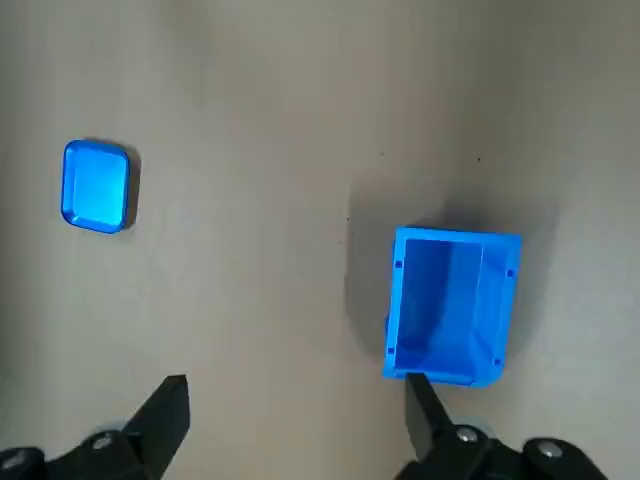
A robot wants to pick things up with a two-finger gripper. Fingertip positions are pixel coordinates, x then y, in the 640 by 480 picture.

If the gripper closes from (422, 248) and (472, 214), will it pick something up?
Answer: No

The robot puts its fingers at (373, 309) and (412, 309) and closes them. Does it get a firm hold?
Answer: Yes

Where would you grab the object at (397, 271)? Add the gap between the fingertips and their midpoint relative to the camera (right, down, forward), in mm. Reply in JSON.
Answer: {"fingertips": [[471, 310], [517, 309]], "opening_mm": 45, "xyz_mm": [177, 70, 394]}

